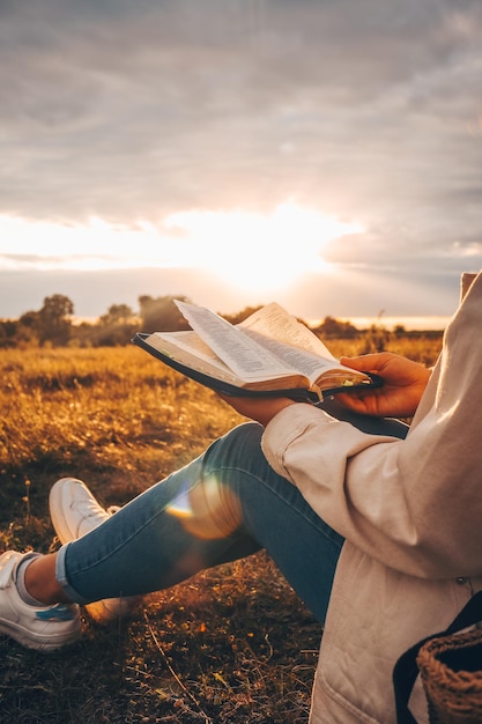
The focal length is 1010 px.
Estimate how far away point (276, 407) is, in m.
0.997
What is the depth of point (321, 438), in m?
0.936
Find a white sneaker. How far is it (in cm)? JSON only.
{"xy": [76, 525], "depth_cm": 150.7}
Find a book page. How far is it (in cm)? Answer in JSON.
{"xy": [235, 345], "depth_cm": 106.0}
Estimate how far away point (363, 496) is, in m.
0.897
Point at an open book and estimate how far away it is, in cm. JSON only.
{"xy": [252, 354], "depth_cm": 104.5}
